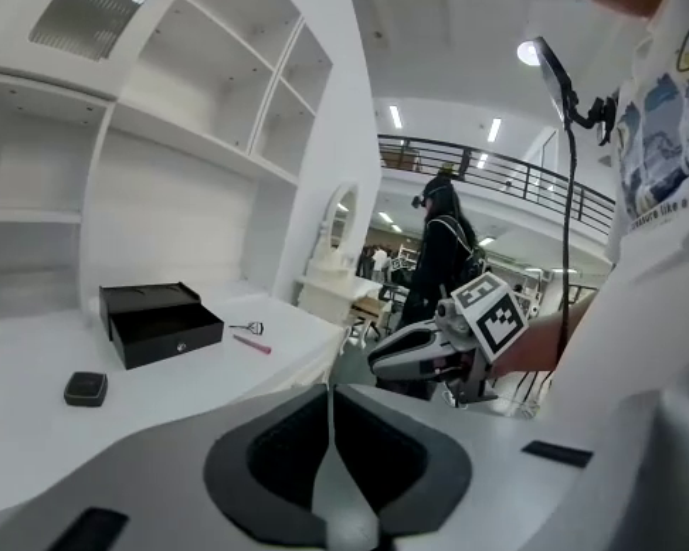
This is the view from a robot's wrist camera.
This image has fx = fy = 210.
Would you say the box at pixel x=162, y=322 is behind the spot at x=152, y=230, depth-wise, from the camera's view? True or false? False
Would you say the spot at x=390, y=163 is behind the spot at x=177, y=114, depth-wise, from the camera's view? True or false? True
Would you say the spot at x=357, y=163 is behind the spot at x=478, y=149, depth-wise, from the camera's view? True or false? False
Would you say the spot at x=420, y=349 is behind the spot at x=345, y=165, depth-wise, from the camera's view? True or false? False
